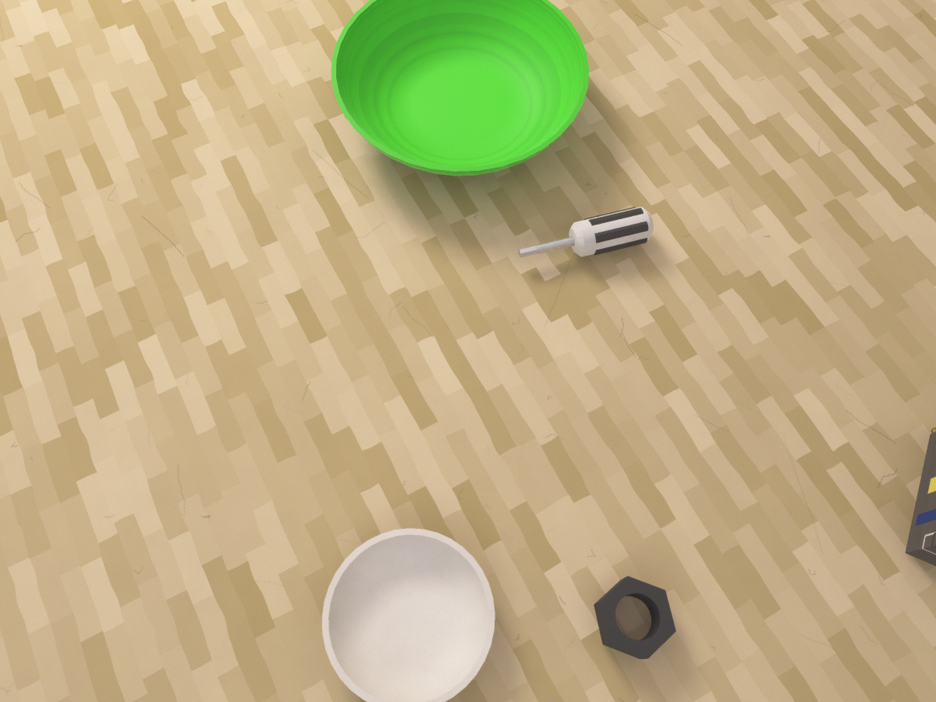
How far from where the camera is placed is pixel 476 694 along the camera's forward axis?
0.347 metres

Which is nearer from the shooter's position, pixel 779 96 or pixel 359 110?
pixel 359 110

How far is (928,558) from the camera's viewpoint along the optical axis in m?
0.367

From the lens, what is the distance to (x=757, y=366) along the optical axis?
0.414 metres

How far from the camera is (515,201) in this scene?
0.455 m

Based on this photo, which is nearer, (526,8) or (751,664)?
(751,664)

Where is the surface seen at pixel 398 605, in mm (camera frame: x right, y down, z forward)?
(-33, 123, 358)

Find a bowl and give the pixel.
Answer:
[459,80]

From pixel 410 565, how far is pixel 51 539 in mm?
181

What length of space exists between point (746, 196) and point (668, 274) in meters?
0.077

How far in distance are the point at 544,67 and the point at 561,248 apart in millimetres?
133

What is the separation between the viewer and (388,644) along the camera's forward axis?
35.1 centimetres

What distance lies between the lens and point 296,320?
421 millimetres

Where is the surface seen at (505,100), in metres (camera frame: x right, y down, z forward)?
(0.024, -0.163, 0.481)

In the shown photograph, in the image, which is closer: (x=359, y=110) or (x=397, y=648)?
(x=397, y=648)

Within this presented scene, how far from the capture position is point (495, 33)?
19.35 inches

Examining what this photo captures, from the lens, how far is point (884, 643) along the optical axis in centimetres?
35.8

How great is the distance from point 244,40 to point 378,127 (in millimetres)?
129
